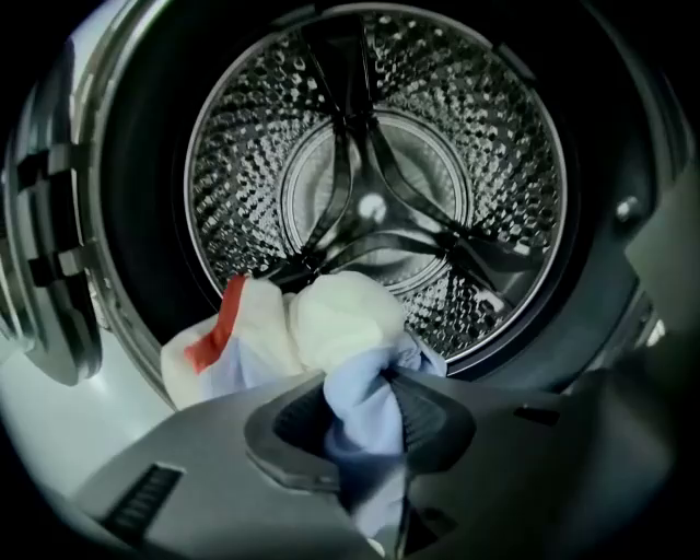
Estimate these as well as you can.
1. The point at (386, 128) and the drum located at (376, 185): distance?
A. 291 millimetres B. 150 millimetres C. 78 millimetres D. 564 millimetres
B.
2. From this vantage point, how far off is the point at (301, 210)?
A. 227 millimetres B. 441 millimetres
B.
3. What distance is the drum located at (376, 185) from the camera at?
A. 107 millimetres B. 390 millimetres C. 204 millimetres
B.
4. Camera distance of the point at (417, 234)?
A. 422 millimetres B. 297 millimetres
A.
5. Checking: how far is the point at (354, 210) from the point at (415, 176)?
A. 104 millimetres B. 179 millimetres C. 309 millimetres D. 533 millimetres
B.
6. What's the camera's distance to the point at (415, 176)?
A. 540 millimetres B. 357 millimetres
B.
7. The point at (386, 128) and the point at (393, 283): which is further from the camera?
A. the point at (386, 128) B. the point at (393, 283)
B.
